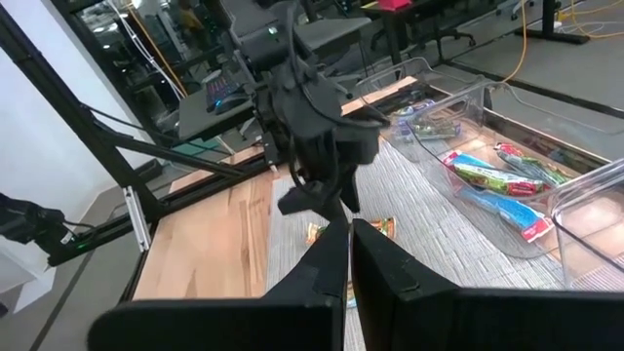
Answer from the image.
How far is pixel (23, 128) from where the picture was taken?
1) 4742 millimeters
2) 8689 millimeters
3) 2588 millimeters
3
Give the depth of pixel (75, 150) relative to the camera.
1) 1693 millimeters
2) 2959 millimeters
2
Which has more distance from the camera: pixel (592, 267) or pixel (50, 137)?
1) pixel (592, 267)
2) pixel (50, 137)
2
Please tell me the depth of pixel (607, 277) as seen from the camera.
1) 214 millimeters
2) 146 millimeters
3) 314 millimeters
4) 99 millimeters
3
